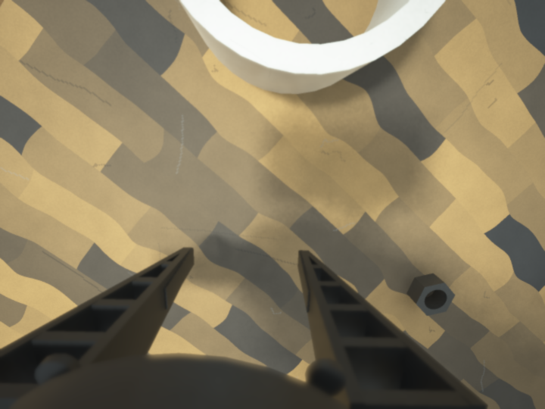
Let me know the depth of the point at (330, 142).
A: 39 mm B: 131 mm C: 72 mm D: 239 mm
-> B
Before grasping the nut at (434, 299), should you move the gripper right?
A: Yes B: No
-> A
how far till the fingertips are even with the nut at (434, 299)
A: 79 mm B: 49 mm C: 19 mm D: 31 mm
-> D
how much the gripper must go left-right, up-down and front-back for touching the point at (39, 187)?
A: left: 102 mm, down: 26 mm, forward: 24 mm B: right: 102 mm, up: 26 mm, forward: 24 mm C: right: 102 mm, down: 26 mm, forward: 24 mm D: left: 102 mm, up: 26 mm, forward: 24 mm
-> D
